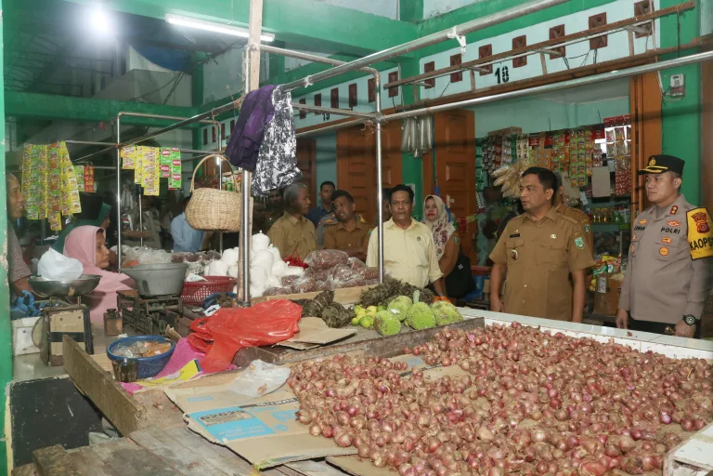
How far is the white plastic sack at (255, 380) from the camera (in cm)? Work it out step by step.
Edge pixels: (234, 378), (288, 378)
Physical size ~ 22.9 cm
Size in pixels = 288 - 234 = 54 px
Focal length ~ 560 px
Depth = focal length * physical size / size in pixels = 560 * 22.9 / 54 = 237.5 cm
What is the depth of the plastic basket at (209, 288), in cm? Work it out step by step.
Edge pixels: (181, 297), (236, 280)
Physical size ~ 39.9 cm
Size in pixels = sqrt((236 - 181)**2 + (297 - 280)**2) = 58 px
Depth = focal length * physical size / size in pixels = 560 * 39.9 / 58 = 385.2 cm
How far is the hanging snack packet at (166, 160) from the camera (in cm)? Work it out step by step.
Edge pixels: (165, 147), (165, 177)
Physical size ~ 32.6 cm
Size in pixels = 177 - 147 = 30 px
Depth = focal length * physical size / size in pixels = 560 * 32.6 / 30 = 608.5 cm
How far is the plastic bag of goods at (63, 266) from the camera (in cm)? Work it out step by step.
Edge pixels: (37, 265), (82, 265)
Physical size ~ 27.2 cm
Size in pixels = 82 - 37 = 45 px
Depth = focal length * physical size / size in pixels = 560 * 27.2 / 45 = 338.5 cm
